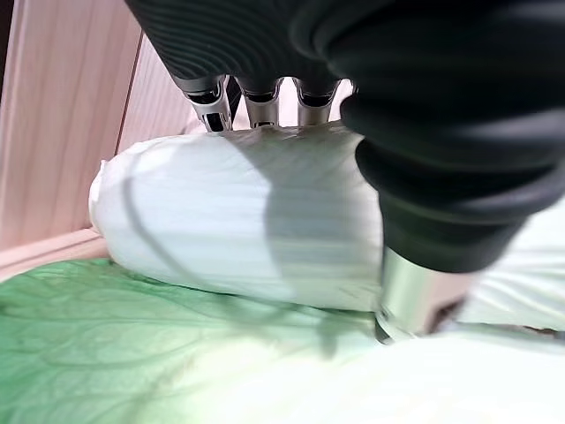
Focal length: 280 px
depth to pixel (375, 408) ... 4 in
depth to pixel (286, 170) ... 4 in
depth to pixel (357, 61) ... 2 in
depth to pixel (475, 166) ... 2 in
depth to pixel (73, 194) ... 6 in
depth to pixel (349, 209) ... 4 in
